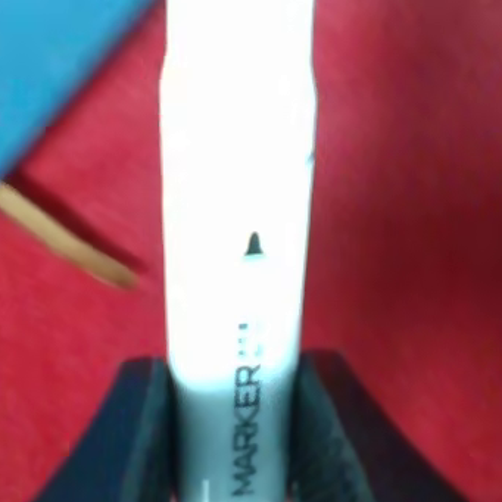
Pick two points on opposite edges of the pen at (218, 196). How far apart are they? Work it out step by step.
Real size ≈ 1.6 cm
Endpoints: (163, 195), (310, 198)
Size in pixels = √((310 − 163)² + (198 − 195)²) = 147 px
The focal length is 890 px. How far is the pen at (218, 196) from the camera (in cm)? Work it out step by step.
Distance = focal length × real size ÷ size in pixels = 890 × 1.6 ÷ 147 = 9.7 cm
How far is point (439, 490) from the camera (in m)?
0.079
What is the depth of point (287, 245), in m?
0.096
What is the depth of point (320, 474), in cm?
9.3
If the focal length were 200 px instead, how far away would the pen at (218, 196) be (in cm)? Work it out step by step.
Distance = focal length × real size ÷ size in pixels = 200 × 1.6 ÷ 147 = 2.2 cm
